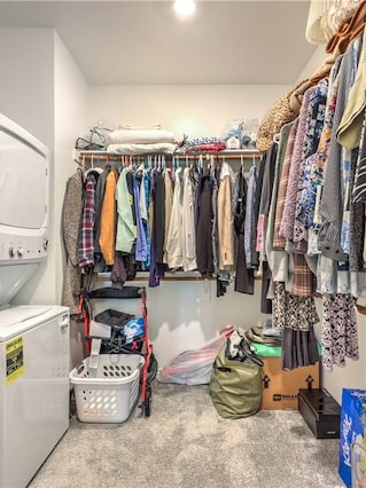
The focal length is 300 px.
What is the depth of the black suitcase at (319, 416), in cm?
190.7
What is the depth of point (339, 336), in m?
1.23
